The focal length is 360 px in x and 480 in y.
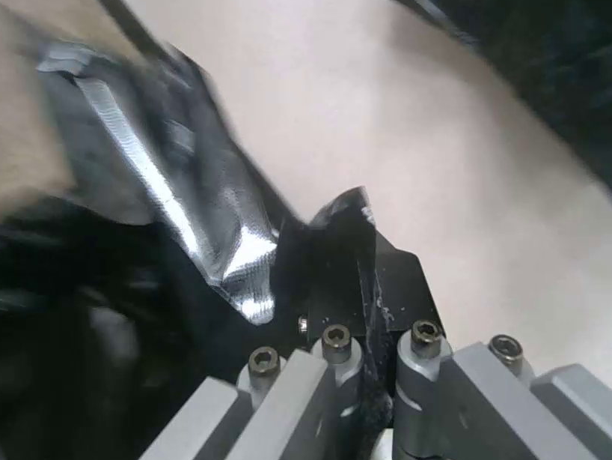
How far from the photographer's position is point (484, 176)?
0.41 meters

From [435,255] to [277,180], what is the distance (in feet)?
0.99

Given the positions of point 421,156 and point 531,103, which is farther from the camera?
point 421,156

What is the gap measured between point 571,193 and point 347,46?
0.30m

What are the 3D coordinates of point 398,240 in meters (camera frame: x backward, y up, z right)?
(-0.526, -0.011, 0.136)

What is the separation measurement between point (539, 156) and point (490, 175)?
5.4cm

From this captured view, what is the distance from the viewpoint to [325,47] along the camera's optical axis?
1.681ft

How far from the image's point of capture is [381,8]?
439mm

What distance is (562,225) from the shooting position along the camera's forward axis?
1.218ft

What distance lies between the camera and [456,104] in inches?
16.25

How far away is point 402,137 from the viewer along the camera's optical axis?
474mm

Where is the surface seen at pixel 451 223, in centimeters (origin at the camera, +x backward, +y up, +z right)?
(-46.2, 0.6, 18.9)

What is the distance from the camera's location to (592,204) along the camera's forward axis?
0.35 metres

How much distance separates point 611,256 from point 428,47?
25.5 centimetres

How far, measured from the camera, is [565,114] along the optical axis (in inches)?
11.35

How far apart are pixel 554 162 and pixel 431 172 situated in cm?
13.8

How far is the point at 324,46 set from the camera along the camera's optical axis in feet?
1.69

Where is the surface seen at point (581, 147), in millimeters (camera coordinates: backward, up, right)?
(-292, 52, 233)

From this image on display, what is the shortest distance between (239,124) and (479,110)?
1.428ft

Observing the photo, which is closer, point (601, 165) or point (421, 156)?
point (601, 165)
